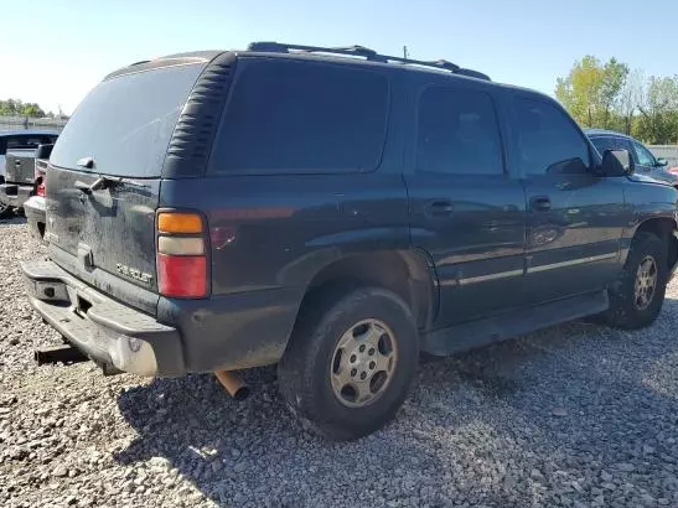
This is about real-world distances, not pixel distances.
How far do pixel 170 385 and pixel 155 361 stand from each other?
4.41ft

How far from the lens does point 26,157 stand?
7.98m

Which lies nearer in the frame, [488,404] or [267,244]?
[267,244]

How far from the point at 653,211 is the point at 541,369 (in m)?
1.90

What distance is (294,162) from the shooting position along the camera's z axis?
2.90 m

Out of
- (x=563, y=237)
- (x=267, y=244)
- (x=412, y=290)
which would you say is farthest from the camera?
(x=563, y=237)

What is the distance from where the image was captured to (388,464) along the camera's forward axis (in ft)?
10.0

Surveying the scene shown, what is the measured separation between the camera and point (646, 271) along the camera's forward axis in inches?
204

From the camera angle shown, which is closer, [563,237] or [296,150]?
[296,150]

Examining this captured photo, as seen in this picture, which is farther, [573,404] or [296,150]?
[573,404]

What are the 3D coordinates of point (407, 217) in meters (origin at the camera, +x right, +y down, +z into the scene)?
(0.37, -0.20, 3.25)

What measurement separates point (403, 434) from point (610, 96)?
55520 millimetres

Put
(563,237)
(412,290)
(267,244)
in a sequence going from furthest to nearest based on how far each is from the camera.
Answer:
(563,237) → (412,290) → (267,244)

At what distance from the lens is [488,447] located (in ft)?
10.5

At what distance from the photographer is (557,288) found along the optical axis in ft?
14.2

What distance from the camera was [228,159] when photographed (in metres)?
2.70

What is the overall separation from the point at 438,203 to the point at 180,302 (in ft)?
5.13

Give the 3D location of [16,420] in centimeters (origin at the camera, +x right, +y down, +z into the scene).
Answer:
(-182, 94, 342)

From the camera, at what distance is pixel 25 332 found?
16.0ft

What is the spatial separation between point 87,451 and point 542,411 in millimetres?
2587

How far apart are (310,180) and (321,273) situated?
1.62 ft

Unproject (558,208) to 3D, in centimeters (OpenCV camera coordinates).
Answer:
(153, -32, 416)

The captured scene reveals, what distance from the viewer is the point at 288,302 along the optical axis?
2.85 metres
